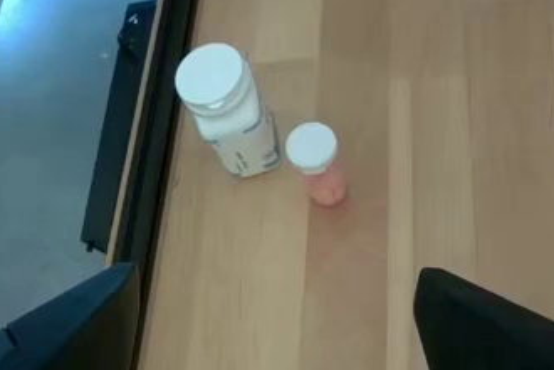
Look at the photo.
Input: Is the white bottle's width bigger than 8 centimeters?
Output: no
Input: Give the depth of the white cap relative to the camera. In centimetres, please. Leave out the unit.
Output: 28
